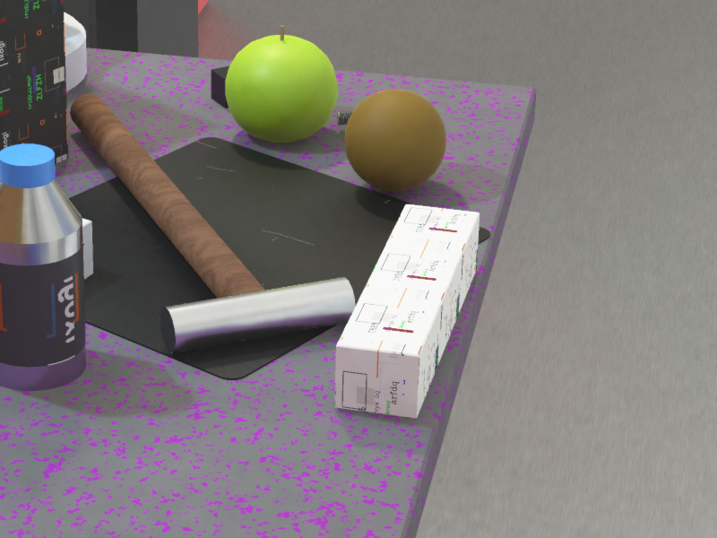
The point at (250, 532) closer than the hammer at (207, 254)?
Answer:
Yes
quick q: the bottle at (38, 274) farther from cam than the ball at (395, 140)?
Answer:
No
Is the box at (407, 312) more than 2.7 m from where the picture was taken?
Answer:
No
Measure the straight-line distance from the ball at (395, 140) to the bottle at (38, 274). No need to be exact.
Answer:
Approx. 0.3 m
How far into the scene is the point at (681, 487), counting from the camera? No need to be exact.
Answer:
Approx. 2.8 m
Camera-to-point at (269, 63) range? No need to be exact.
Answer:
Approx. 1.6 m
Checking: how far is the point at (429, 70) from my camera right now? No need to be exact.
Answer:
Approx. 3.9 m
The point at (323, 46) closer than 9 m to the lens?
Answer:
Yes
